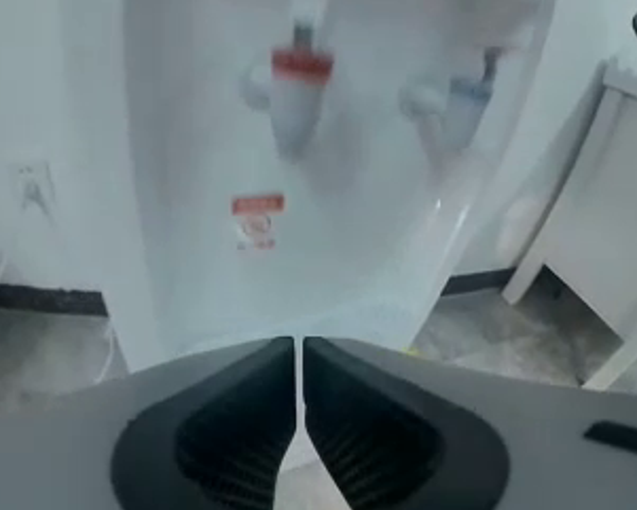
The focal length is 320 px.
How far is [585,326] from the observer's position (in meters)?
1.045

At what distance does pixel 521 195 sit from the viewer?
0.847m

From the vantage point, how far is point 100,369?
657 mm

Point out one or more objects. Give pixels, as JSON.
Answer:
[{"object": "small red sticker", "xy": [257, 216]}]

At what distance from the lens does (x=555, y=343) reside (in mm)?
972

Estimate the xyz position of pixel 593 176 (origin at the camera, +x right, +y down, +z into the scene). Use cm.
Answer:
(78.9, -18.3, 74.0)

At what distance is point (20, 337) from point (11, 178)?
42.7cm

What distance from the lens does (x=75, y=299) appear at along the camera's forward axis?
2.281ft

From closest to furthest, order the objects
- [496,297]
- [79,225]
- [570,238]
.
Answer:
[79,225], [570,238], [496,297]

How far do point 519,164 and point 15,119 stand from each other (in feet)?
3.705

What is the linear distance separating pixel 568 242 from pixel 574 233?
0.037 m

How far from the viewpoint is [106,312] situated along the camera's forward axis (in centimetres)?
74.5

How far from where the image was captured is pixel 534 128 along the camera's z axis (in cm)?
68.2

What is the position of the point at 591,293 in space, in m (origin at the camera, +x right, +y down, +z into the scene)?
(0.822, 0.153, 0.828)

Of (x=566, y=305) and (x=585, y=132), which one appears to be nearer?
(x=585, y=132)

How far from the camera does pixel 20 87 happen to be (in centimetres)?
35.3

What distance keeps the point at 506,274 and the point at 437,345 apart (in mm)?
455

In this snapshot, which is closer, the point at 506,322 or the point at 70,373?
the point at 70,373
